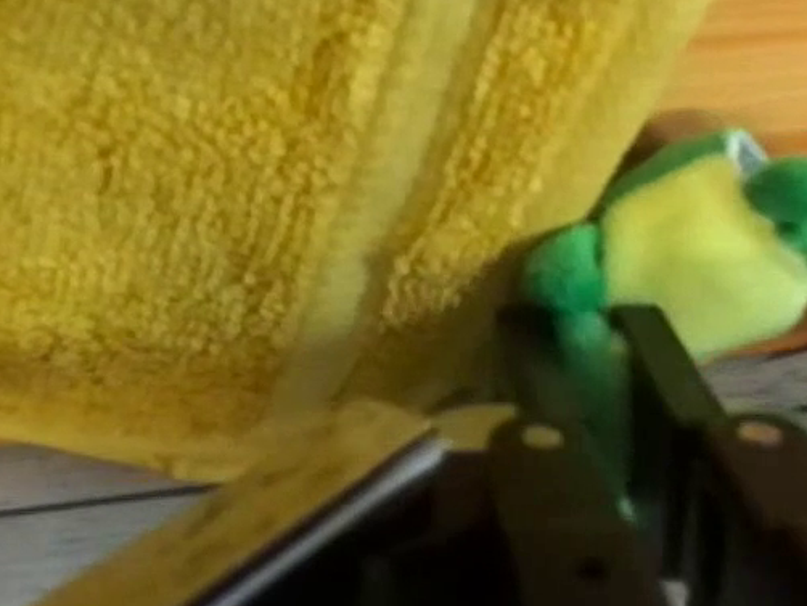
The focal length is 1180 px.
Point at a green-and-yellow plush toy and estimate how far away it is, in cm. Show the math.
Location: (722, 233)
Edge pixels: (608, 188), (745, 346)
Span in pixels = sqrt((745 - 608)^2 + (346 - 188)^2) = 209 px
Physical span: about 2.9 cm
Depth = focal length * physical span / span in pixels = 1180 * 2.9 / 209 = 16.4 cm
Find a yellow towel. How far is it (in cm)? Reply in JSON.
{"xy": [23, 45], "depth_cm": 13.5}
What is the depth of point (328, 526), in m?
0.112
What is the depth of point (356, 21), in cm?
14.0
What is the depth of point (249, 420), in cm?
17.7
